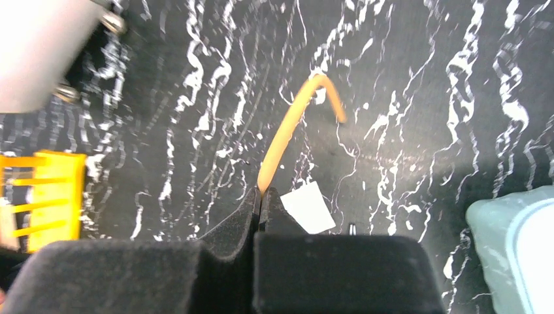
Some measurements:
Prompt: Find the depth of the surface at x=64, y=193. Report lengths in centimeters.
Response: 41.2 cm

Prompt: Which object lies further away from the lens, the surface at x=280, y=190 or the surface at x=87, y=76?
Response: The surface at x=87, y=76

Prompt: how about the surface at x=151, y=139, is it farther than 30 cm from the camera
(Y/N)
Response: Y

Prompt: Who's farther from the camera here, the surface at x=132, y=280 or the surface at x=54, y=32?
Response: The surface at x=54, y=32

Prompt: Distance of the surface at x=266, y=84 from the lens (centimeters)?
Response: 36.4 cm

